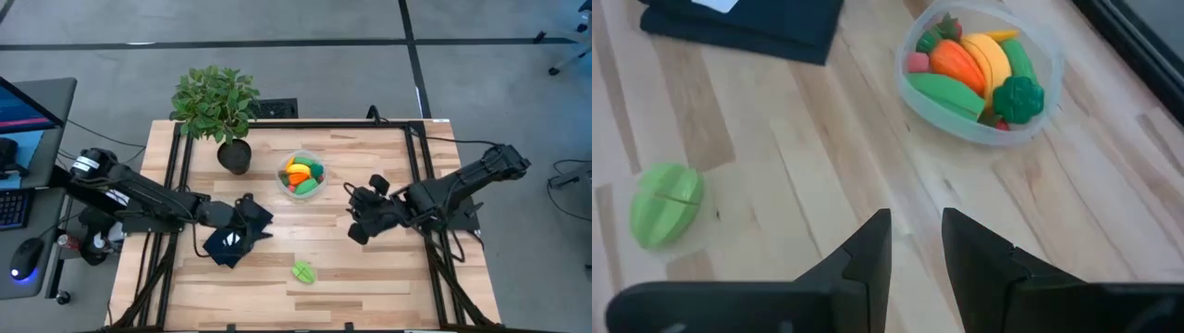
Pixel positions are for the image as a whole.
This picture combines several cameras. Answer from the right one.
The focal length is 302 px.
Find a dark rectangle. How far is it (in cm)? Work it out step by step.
Position in the image: (750, 23)
Opposite edges: (648, 32), (834, 32)
Size in pixels = 834 - 648 = 186 px
Physical size: about 22.2 cm
Depth = focal length * physical size / size in pixels = 302 * 22.2 / 186 = 36.0 cm
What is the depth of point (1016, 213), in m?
0.314
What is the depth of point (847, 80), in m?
0.357
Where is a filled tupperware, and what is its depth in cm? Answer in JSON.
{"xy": [980, 72], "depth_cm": 33.1}
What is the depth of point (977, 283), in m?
0.075
